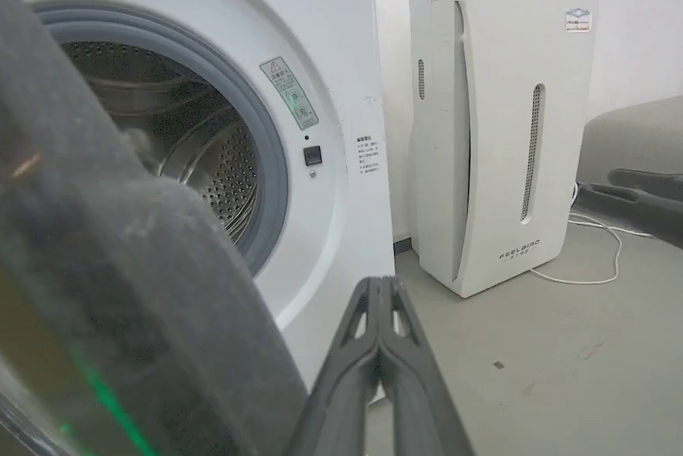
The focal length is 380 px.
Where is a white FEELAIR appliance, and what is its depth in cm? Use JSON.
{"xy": [502, 49], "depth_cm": 70.7}
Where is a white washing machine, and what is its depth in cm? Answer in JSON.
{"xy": [255, 67], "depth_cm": 39.7}
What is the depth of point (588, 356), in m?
0.789
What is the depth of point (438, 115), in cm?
81.1
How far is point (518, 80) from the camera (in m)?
0.752
